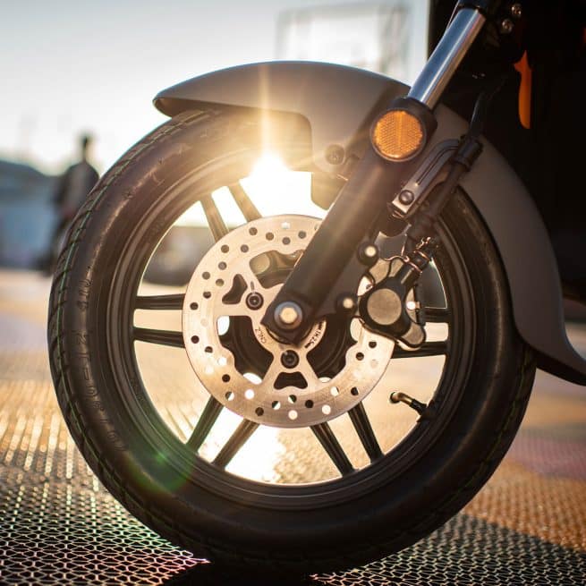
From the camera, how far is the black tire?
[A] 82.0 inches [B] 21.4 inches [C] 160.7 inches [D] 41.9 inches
D
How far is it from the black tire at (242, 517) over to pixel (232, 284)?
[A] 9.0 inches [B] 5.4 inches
A
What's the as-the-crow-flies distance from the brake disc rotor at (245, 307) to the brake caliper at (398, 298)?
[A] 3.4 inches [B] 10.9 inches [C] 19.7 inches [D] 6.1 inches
D
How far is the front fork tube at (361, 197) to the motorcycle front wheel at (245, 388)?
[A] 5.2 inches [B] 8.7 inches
B
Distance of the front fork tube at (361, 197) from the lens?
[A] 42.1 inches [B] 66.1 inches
A
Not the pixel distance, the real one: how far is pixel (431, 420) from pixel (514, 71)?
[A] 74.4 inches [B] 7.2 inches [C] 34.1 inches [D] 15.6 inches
D
